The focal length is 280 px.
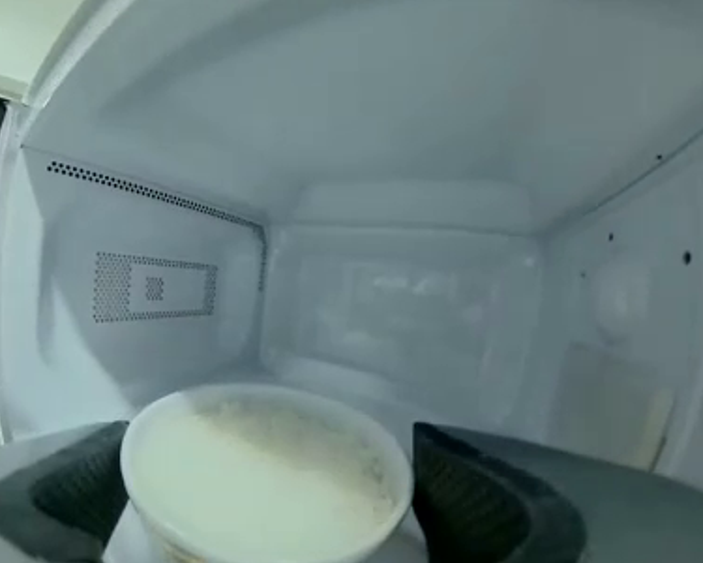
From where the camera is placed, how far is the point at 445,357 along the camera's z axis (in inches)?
11.03

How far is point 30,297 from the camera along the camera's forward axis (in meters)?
0.094

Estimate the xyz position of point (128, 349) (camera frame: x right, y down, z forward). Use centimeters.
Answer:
(-17.7, 5.7, 17.7)

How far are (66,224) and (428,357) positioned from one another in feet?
1.055

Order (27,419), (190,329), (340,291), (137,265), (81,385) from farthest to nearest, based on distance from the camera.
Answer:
1. (340,291)
2. (190,329)
3. (137,265)
4. (81,385)
5. (27,419)

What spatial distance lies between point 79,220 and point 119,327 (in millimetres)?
93

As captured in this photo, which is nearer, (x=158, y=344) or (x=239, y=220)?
(x=158, y=344)

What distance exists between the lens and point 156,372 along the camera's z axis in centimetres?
20.3

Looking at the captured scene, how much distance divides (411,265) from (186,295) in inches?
8.79

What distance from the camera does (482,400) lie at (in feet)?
0.872

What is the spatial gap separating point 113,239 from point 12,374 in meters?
0.116

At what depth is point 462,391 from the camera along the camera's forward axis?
27.4 centimetres

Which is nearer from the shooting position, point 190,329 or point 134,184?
point 134,184

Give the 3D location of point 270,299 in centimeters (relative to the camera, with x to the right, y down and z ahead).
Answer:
(-9.4, 2.1, 32.3)

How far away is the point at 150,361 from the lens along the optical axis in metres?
0.199

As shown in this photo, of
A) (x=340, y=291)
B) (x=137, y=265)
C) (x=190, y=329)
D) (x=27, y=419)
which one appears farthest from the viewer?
(x=340, y=291)

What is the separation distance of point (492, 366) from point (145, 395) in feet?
1.029

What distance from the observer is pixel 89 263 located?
0.457 feet

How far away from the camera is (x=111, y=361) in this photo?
0.160 metres

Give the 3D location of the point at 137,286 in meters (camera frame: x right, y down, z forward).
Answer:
(-0.172, 0.003, 0.187)

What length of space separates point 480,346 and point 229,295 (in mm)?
261

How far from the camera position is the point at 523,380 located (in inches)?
9.87

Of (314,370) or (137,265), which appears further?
(314,370)
